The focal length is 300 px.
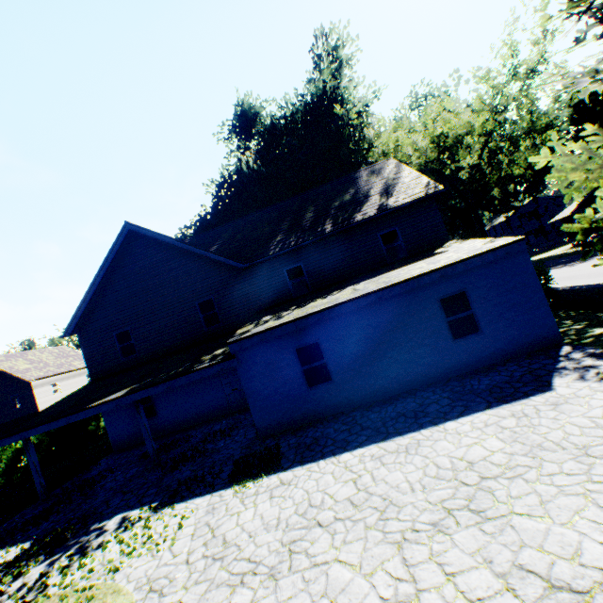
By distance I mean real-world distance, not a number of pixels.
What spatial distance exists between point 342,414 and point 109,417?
1376 cm

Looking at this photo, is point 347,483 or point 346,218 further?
point 346,218

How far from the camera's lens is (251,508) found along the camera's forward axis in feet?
20.8

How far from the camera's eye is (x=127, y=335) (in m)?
16.8

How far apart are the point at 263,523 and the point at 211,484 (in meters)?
2.90

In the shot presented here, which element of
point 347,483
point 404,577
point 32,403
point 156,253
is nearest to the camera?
point 404,577

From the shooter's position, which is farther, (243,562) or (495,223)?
(495,223)

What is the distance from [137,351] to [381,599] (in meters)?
16.1

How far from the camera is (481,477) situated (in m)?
4.89

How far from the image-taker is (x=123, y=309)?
1642 centimetres

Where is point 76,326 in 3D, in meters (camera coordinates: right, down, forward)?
(-12.47, 1.39, 16.73)

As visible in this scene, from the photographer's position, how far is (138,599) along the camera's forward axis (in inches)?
192

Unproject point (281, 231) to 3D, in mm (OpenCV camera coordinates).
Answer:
(-1140, -3951, 16969)

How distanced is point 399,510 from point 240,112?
1308 inches

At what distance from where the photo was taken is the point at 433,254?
12.3 m

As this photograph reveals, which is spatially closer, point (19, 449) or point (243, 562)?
point (243, 562)

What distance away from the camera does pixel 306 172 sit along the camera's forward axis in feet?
79.8

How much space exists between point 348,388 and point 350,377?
1.28 feet

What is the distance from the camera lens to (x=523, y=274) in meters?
9.50

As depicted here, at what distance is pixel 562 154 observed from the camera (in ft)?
22.5

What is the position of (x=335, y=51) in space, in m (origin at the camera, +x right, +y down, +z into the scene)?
(2.97, -21.60, 26.03)

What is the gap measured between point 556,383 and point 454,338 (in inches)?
125

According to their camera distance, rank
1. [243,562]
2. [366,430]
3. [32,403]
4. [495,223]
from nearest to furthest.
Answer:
[243,562] → [366,430] → [32,403] → [495,223]
